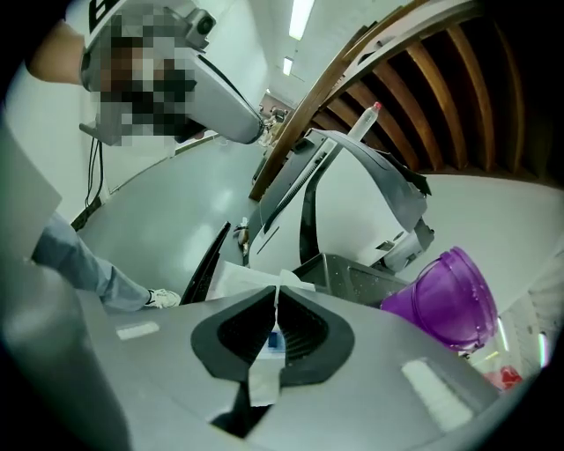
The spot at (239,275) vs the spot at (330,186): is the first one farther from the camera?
nope

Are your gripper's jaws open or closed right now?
Nearly closed, tips close together

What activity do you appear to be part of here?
Handling items with hand-held grippers

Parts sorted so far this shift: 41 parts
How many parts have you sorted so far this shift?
I have sorted 41 parts so far this shift.

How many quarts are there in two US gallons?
Eight quarts

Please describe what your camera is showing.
A wide fisheye view shows black gripper fingers in front, a purple bucket and a dark grey bin beyond them, a wooden slatted structure above, and someone's arm and leg at the left.

